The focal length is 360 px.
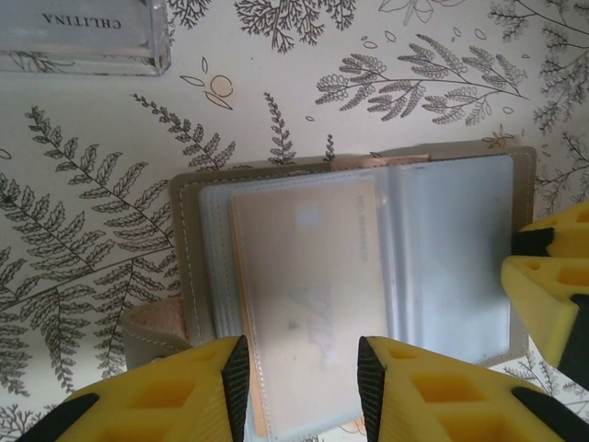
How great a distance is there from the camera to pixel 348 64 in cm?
13.7

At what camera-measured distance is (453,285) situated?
0.154 m

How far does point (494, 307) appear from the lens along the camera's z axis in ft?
0.545

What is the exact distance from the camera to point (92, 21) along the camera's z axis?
9.6 centimetres

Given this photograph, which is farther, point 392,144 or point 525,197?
point 525,197

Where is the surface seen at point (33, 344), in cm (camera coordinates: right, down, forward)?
(-8.1, 3.8, 10.9)

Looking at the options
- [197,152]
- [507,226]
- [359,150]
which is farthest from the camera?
[507,226]

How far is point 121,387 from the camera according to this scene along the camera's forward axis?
0.215 ft

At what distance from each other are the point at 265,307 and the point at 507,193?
0.393 ft

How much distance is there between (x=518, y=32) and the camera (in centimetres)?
16.6

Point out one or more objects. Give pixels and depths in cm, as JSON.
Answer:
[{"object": "orange-tan plastic credit card", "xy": [304, 267], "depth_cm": 12.6}]

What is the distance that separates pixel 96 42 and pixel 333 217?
9.0 cm

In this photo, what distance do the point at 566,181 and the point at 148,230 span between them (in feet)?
0.667

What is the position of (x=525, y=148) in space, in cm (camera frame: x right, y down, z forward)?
(11.1, -3.5, 17.3)

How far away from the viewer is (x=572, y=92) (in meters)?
0.182

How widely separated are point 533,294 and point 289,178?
10.0 cm

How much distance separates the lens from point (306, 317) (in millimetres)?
127
